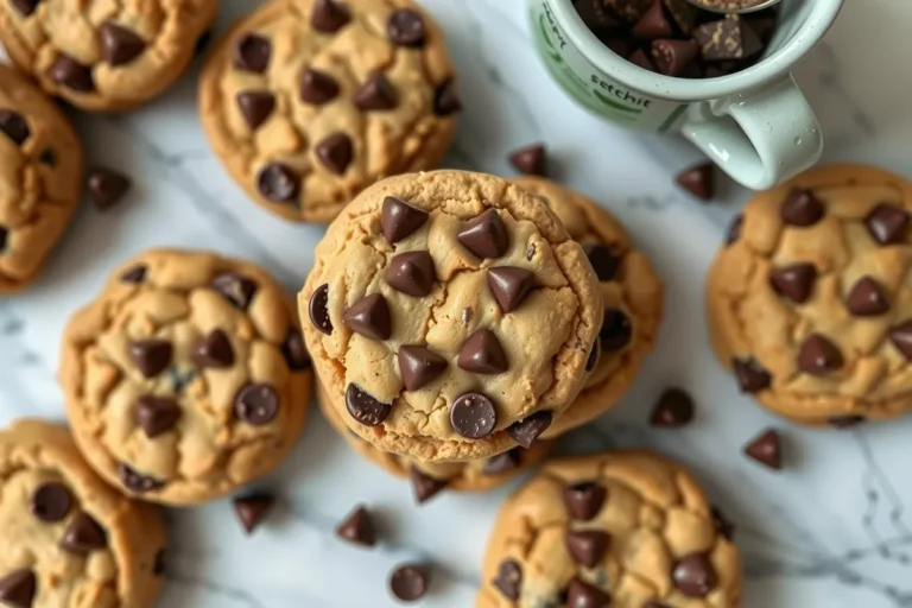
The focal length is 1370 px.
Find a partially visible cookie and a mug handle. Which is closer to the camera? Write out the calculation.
Partially visible cookie: pixel (618, 301), depth ≈ 41.0 cm
Mug handle: pixel (758, 133), depth ≈ 35.8 cm
Comparison: 35.8 < 41.0
Closer to the camera: mug handle
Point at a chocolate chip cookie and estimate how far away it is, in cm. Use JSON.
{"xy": [449, 316], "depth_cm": 34.8}
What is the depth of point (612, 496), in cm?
42.0
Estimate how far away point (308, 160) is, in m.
0.425
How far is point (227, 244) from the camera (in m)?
0.443
